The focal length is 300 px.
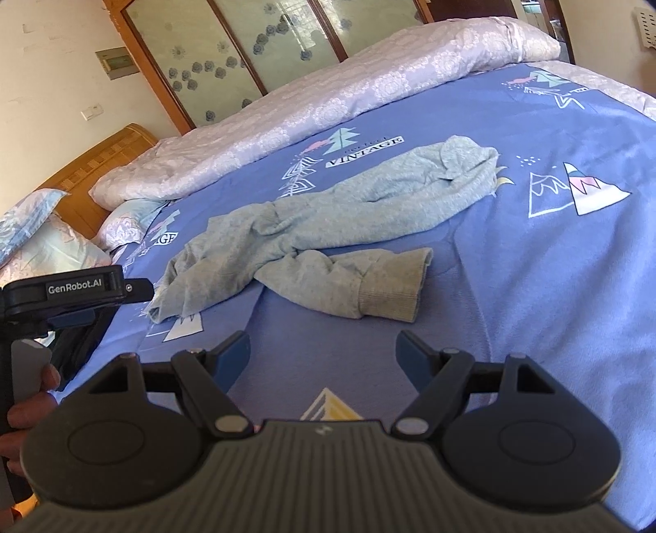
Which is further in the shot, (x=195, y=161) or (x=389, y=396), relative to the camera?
(x=195, y=161)

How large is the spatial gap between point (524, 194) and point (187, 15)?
7.787ft

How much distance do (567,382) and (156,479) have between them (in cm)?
21.9

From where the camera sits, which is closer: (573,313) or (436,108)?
(573,313)

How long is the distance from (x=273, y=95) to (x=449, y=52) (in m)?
0.930

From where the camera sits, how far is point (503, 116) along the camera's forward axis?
0.447 metres

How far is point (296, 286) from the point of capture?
1.029ft

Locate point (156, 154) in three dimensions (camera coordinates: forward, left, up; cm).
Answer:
(149.0, 94.4, 61.8)

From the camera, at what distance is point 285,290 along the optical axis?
0.331m

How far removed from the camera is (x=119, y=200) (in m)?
1.063

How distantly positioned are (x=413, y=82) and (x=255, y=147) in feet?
1.644

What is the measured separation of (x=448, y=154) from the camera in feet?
1.155

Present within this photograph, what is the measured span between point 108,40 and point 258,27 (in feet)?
3.713

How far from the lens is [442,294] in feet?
0.825

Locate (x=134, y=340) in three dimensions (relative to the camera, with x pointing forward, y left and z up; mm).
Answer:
(441, 319, -132)

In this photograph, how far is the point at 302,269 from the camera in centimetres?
31.0

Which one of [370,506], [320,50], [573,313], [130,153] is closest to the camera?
[370,506]

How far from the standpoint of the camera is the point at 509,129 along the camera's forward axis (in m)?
0.408

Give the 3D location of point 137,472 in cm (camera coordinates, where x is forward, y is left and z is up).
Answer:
(3.7, 3.2, -3.7)

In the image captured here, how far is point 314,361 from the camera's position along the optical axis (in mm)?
260

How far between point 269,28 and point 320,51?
1.306 ft

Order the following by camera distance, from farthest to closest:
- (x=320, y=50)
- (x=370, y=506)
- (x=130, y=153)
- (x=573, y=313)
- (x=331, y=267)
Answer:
(x=320, y=50) → (x=130, y=153) → (x=331, y=267) → (x=573, y=313) → (x=370, y=506)

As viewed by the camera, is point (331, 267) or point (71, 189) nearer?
point (331, 267)
